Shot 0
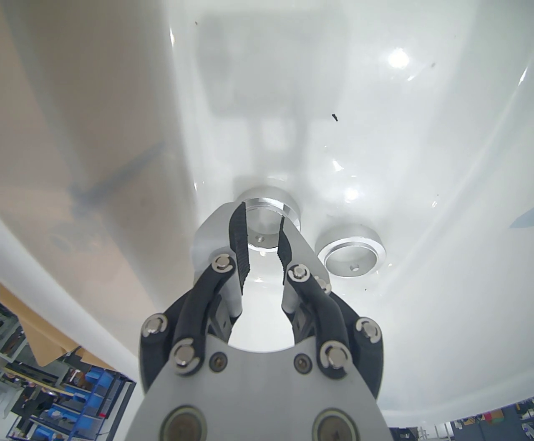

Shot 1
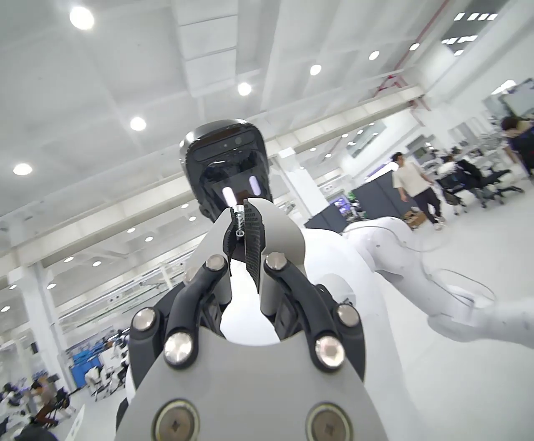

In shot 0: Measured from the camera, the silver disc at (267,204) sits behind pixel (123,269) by 0.040 metres.
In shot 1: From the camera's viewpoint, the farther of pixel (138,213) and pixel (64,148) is pixel (138,213).
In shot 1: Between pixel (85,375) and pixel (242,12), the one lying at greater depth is pixel (85,375).
